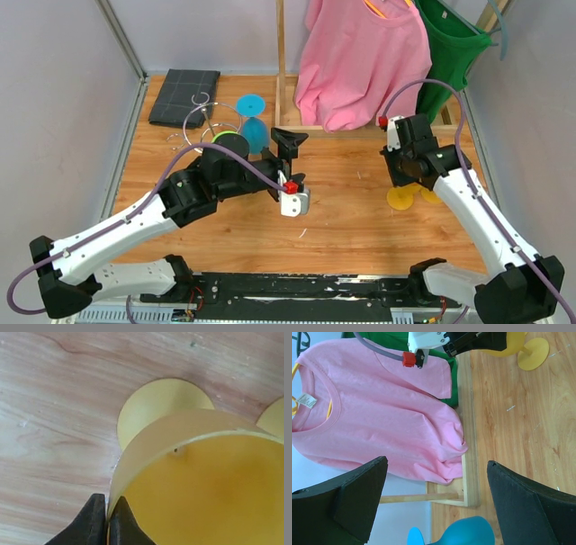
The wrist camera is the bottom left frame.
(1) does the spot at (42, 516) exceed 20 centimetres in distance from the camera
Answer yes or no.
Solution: Yes
